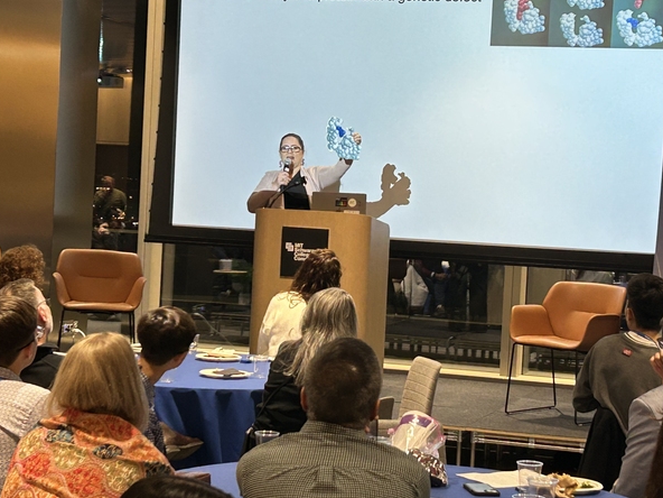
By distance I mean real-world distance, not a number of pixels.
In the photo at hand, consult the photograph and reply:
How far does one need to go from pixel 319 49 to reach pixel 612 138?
8.19ft

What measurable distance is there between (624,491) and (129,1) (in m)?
9.33

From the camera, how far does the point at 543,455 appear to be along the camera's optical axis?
21.1ft

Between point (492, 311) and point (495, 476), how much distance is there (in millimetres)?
5941

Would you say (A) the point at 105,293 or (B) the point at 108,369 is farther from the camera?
(A) the point at 105,293

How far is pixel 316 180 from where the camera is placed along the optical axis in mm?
8466

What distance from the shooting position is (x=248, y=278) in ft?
32.4

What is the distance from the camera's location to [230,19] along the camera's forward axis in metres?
8.73

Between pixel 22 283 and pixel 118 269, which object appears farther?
pixel 118 269

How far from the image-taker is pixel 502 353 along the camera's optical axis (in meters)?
9.32

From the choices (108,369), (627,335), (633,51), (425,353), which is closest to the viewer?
(108,369)

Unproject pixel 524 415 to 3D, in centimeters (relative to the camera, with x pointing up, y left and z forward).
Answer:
(-123, -143, 751)

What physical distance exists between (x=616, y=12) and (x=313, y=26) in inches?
96.9

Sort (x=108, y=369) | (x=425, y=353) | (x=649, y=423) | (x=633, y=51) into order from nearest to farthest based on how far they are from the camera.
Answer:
(x=108, y=369) < (x=649, y=423) < (x=633, y=51) < (x=425, y=353)

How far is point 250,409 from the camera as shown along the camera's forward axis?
4.87m

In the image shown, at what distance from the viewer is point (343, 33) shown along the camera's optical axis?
846 cm

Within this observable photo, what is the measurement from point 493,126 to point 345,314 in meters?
4.44

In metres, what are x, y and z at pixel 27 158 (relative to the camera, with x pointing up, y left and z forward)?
(0.81, 2.75, 9.33)

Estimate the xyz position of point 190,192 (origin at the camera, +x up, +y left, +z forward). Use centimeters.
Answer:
(49, 121, 886)

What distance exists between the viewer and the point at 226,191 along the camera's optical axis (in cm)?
874

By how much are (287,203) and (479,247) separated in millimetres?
1669

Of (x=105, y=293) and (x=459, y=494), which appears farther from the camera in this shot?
(x=105, y=293)

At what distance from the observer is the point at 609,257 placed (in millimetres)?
7969
